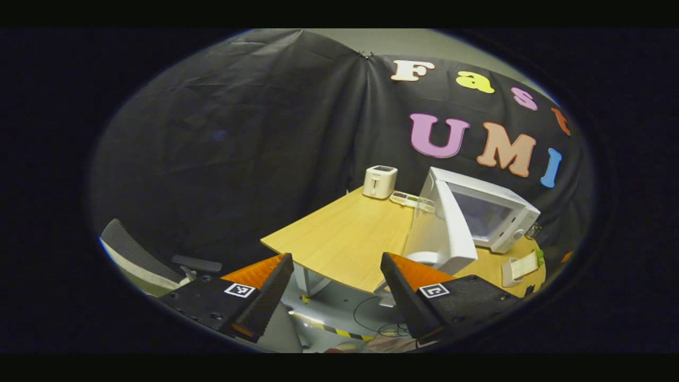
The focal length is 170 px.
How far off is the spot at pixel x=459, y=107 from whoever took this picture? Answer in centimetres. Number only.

59.3

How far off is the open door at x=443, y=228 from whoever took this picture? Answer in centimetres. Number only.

21.4

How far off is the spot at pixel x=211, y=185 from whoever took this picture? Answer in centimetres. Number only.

44.5

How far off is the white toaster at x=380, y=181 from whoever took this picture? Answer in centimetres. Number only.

72.7

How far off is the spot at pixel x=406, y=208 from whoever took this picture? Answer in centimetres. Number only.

70.7

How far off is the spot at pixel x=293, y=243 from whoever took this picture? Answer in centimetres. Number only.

39.9

